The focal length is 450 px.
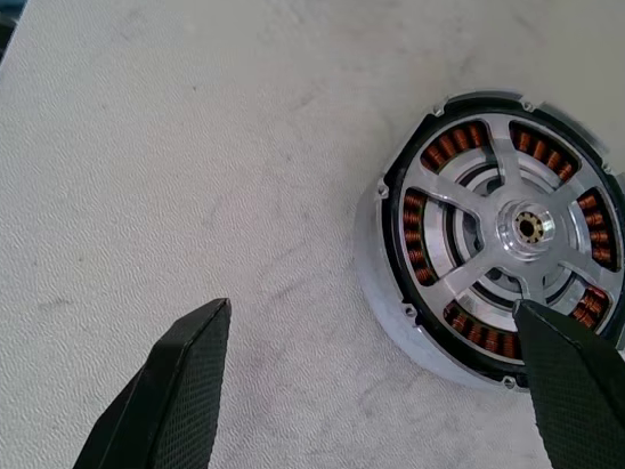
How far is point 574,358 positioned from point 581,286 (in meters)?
0.08

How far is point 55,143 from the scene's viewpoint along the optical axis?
0.473 ft

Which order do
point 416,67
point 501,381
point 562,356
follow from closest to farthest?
point 562,356
point 501,381
point 416,67

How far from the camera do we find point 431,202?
0.466 ft

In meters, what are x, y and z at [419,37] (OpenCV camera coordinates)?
(0.044, -0.081, 0.186)

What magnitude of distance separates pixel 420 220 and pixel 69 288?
0.353 ft

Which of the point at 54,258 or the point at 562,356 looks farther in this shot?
the point at 54,258

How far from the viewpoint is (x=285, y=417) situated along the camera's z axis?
13.6 cm

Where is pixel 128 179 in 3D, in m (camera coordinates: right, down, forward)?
(-0.058, -0.018, 0.146)

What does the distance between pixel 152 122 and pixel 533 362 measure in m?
0.13

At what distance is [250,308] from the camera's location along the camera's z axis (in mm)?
143

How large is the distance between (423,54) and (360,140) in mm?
51

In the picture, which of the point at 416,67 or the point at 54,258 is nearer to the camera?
the point at 54,258

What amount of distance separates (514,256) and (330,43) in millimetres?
105

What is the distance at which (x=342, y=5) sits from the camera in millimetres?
182

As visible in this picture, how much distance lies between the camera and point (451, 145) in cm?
14.9

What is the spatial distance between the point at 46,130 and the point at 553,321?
15.2 centimetres

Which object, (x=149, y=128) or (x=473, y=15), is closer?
(x=149, y=128)

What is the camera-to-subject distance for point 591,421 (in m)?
0.07

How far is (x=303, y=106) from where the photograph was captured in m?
0.17

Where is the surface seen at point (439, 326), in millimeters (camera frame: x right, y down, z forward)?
(37, 27, 130)

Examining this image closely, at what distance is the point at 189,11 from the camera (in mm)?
166

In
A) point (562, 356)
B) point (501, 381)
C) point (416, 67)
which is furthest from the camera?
point (416, 67)
